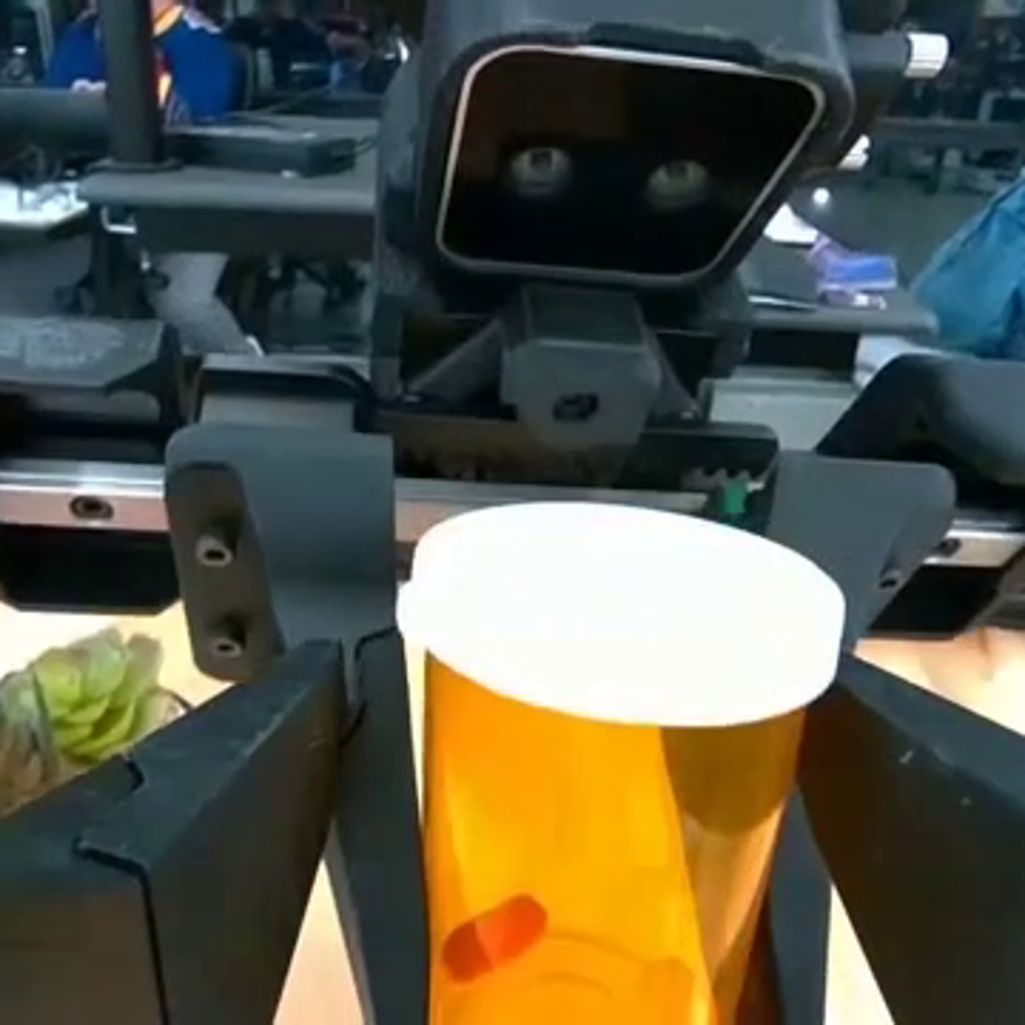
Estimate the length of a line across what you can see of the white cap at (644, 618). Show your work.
Real size: about 4.3 cm
Edges: (407, 584), (839, 646)
Size in the image = sqrt((839 - 407)^2 + (646 - 584)^2) = 436 px
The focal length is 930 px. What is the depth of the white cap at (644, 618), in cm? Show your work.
Distance from the camera = focal length * real size / size in the image = 930 * 4.3 / 436 = 9.2 cm
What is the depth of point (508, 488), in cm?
15.0
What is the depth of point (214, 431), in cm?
12.7
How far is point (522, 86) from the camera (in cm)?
11.3
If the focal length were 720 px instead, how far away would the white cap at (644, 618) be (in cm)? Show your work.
Distance from the camera = focal length * real size / size in the image = 720 * 4.3 / 436 = 7.1 cm
